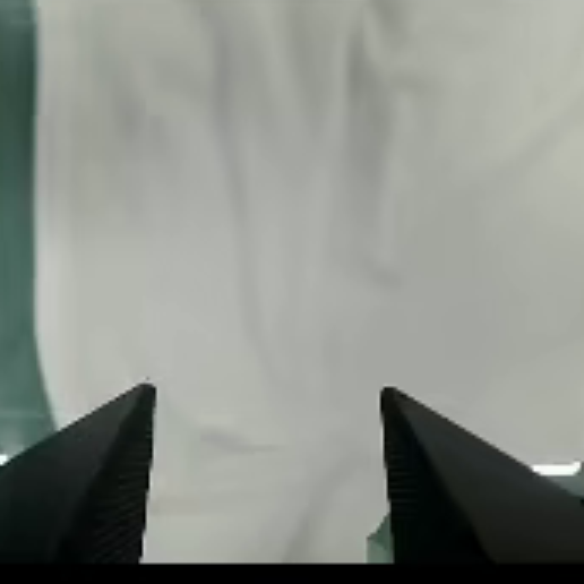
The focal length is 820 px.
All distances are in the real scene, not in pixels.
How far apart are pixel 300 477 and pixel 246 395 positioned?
0.236ft

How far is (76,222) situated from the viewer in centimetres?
23.2

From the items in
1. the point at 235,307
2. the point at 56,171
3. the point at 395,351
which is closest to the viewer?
the point at 56,171

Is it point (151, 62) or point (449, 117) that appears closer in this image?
point (151, 62)

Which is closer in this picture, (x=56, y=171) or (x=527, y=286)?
(x=56, y=171)

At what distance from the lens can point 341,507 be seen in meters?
0.410

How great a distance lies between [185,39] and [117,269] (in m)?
0.071

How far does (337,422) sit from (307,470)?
0.026 metres

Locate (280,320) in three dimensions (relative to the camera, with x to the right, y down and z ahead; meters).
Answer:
(-0.005, 0.011, 0.313)

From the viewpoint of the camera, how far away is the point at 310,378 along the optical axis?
344 millimetres

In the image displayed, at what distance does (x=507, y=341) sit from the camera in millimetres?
469

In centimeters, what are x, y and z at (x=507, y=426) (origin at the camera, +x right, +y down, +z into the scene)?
(13.7, 8.6, 52.2)

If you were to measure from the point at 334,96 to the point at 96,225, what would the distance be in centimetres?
10.0

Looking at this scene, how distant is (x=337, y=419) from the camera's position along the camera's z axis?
373 millimetres

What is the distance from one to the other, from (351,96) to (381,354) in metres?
0.132

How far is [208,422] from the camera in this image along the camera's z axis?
12.17 inches

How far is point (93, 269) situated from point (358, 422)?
184mm

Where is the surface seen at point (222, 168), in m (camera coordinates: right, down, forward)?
(-0.022, -0.040, 0.261)

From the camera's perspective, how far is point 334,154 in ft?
0.976

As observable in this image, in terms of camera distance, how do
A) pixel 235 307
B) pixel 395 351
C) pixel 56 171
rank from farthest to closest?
pixel 395 351, pixel 235 307, pixel 56 171

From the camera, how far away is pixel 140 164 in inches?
9.42

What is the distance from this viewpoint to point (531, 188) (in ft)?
1.361

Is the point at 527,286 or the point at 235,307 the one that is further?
the point at 527,286
